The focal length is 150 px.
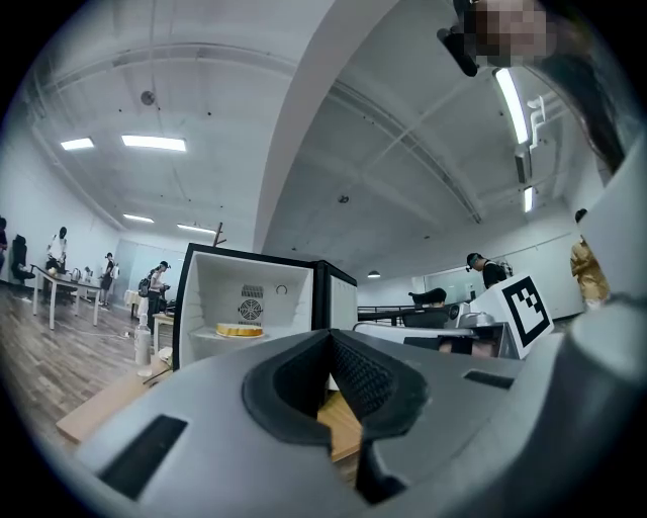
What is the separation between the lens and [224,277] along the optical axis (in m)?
0.55

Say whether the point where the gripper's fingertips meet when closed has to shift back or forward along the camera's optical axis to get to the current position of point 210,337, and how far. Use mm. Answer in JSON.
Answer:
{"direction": "forward", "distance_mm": 235}

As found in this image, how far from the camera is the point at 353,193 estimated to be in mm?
3022

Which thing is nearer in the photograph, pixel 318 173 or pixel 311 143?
pixel 311 143

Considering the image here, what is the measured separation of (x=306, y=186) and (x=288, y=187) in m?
0.37

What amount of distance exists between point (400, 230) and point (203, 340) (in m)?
4.74

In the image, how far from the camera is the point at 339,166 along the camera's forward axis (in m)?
2.46

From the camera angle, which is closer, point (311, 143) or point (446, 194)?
point (311, 143)

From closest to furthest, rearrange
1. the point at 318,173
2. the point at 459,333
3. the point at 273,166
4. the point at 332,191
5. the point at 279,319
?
the point at 459,333 → the point at 279,319 → the point at 273,166 → the point at 318,173 → the point at 332,191

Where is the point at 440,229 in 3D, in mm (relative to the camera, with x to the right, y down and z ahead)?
(3596, -888, 4051)

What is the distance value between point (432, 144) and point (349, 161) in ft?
4.72

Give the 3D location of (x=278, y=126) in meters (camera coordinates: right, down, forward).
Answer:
(-0.304, -0.861, 0.800)

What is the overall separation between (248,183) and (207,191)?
45.09 inches

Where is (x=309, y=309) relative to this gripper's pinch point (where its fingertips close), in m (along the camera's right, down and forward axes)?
(-0.055, 0.109, 0.353)

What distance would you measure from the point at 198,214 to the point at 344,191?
421.9 centimetres

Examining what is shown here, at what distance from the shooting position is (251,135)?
1962mm

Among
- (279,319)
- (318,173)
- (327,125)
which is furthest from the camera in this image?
(318,173)

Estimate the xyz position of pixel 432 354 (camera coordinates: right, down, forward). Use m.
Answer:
(0.056, 0.051, 0.062)

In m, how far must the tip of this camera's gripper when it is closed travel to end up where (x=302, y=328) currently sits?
0.42

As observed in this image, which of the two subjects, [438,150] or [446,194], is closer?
[438,150]

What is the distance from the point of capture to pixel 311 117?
77.9 cm

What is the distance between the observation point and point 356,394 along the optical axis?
0.238 feet

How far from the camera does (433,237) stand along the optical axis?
14.607 feet

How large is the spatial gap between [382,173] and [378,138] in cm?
73.0

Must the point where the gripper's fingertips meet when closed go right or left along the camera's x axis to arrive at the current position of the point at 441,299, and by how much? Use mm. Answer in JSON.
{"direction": "right", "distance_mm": 987}

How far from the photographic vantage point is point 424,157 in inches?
82.59

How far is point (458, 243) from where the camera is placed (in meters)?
4.71
